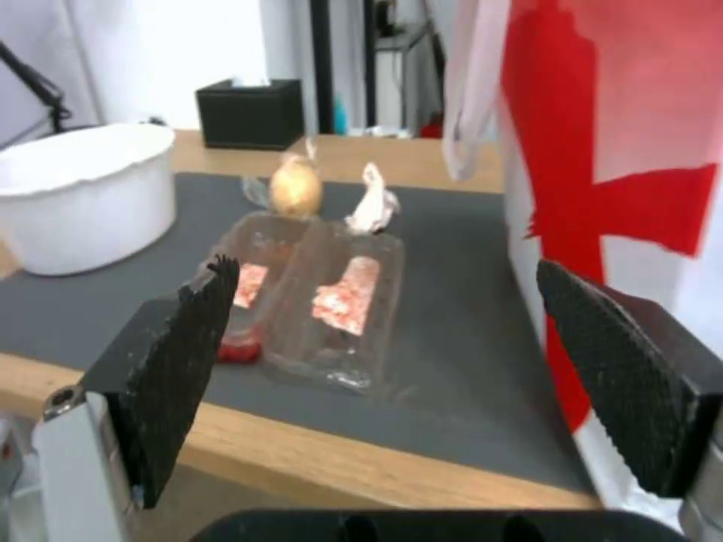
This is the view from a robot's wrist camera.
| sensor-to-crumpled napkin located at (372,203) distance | 19.6 inches |
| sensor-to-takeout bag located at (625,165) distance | 7.1 inches |
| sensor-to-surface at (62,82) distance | 38.4 inches |
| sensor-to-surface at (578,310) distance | 4.2 inches |
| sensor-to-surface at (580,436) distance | 9.3 inches |
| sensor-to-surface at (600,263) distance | 8.0 inches |
